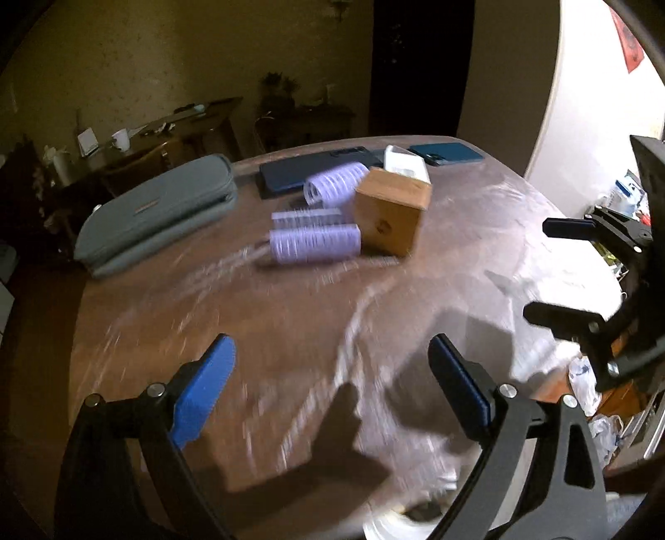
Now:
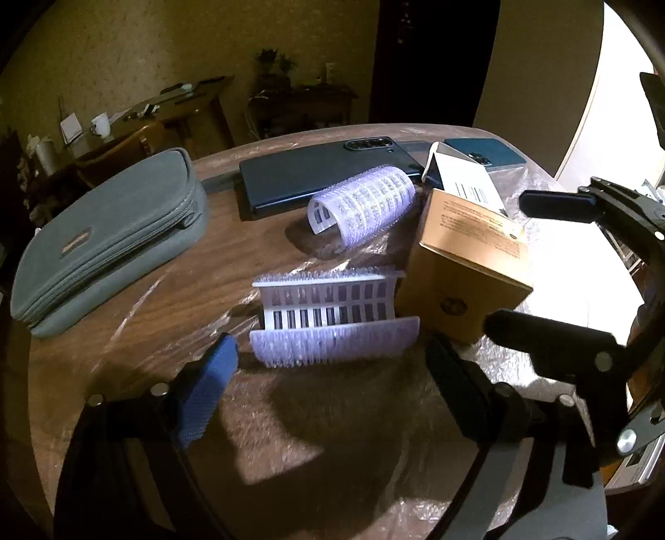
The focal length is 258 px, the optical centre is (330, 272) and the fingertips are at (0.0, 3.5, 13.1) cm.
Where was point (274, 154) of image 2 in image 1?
[282, 160]
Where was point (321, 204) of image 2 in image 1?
[312, 185]
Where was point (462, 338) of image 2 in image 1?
[394, 250]
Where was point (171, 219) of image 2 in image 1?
[216, 194]
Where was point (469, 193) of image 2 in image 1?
[402, 171]
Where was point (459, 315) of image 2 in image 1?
[388, 234]
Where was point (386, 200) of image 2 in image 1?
[349, 181]
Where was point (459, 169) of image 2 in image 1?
[401, 160]
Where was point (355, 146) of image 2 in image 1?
[337, 153]
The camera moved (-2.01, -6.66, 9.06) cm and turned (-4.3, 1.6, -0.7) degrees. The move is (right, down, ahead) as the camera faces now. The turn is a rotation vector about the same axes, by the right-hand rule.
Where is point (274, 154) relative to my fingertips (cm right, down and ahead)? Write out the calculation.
Match in image 1: (282, 160)
Lens distortion: too large to triangulate
Depth ≈ 20.9 cm
Right of the camera ≈ -5.0 cm
Down from the camera ≈ -10.6 cm
From the fingertips = (right, down, depth) - fingertips = (-5.0, -10.6, 20.9) - (0.0, 3.5, 13.1) = (-5.0, -14.1, 7.8) cm
Would the fingertips close on that exact spot? no
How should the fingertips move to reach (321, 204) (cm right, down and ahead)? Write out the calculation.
Match in image 1: (312, 185)
Lens distortion: too large to triangulate
Depth ≈ 14.9 cm
Right of the camera = (x - centre x) × depth / focal length = (321 - 330) × 14.9 / 258 = -0.5 cm
Down from the camera = (y - centre y) × depth / focal length = (204 - 272) × 14.9 / 258 = -3.9 cm
From the fingertips = (right, down, depth) - fingertips = (-0.5, -3.9, 14.9) - (0.0, 3.5, 13.1) = (-0.5, -7.4, 1.8) cm
Would the fingertips close on that exact spot? no
